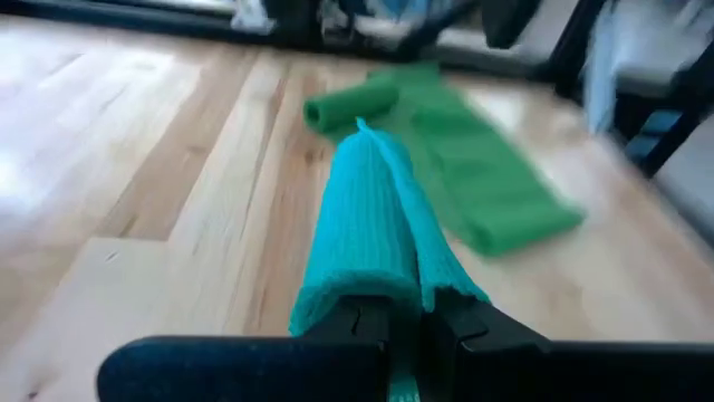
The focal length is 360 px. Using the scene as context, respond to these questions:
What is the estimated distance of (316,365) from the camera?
0.113 ft

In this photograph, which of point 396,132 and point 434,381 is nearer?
point 434,381

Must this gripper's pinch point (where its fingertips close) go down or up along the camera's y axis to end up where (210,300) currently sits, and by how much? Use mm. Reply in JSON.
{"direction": "down", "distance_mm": 34}

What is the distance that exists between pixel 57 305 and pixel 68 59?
31.2 cm

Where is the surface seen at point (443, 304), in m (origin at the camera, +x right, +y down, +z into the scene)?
(0.016, 0.020, 0.071)

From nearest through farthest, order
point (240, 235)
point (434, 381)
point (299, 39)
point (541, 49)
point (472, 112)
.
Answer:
1. point (434, 381)
2. point (240, 235)
3. point (472, 112)
4. point (299, 39)
5. point (541, 49)

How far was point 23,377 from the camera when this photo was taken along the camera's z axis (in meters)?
0.158

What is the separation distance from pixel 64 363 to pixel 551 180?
1.225ft

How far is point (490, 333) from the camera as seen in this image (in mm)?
59

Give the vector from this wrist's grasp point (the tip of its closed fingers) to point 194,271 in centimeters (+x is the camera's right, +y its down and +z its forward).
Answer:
(-10.6, 2.1, 10.1)

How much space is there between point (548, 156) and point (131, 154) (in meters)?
0.382

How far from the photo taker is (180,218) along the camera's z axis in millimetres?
238

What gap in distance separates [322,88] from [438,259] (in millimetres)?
356

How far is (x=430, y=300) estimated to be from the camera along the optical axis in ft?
0.241

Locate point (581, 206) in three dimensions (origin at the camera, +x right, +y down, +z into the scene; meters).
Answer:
(0.195, 0.002, 0.315)

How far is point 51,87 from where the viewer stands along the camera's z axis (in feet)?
1.079

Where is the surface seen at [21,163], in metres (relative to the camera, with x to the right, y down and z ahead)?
(-0.239, -0.028, 0.254)

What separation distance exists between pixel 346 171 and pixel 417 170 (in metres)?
0.205

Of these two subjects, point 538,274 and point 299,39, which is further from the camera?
point 299,39

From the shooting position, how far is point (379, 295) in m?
0.074

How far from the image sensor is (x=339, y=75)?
439 millimetres

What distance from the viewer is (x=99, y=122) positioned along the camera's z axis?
0.301 m

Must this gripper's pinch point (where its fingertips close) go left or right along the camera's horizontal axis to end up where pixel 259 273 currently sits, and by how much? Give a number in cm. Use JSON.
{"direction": "left", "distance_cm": 7.0}

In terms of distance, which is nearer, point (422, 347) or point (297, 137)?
point (422, 347)

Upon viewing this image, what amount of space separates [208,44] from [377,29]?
22.4 cm

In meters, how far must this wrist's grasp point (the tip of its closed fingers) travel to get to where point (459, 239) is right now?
0.163

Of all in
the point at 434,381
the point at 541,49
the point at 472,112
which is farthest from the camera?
the point at 541,49
